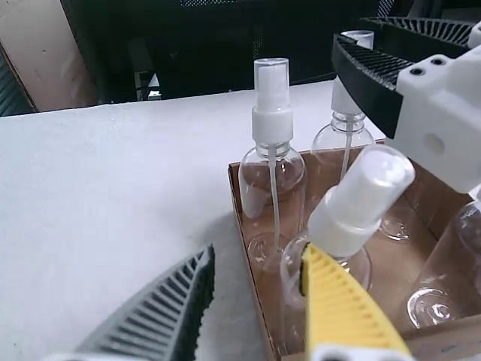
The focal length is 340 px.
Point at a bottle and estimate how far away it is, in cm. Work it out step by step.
Location: (273, 168)
Edges: (240, 165), (304, 165)
Apparent size = 304 - 240 = 64 px
Real size ≈ 4.1 cm
Distance = focal length * real size / apparent size = 340 * 4.1 / 64 = 21.8 cm
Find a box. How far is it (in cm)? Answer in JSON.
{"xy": [455, 340], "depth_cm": 17.2}
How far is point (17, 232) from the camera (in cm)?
31.0
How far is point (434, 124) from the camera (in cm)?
13.1
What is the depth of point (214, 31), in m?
0.576
